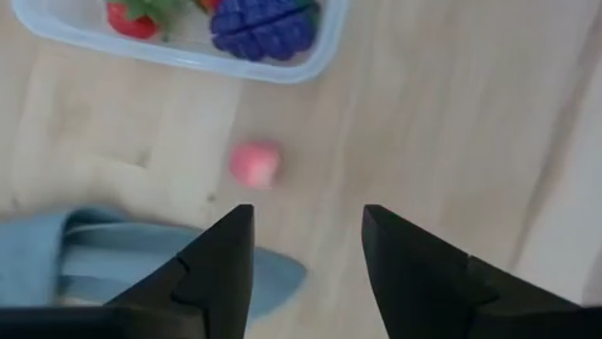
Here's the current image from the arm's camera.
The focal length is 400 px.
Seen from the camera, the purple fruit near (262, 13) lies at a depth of 19.9 cm.
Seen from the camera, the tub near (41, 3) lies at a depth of 20.5 cm.
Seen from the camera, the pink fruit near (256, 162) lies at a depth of 23.9 cm.
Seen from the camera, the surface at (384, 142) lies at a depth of 25.1 cm.
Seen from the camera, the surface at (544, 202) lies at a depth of 25.2 cm.
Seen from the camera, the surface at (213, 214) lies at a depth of 25.9 cm.
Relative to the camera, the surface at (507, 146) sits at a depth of 24.9 cm.
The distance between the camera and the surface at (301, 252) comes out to 26.0 cm.
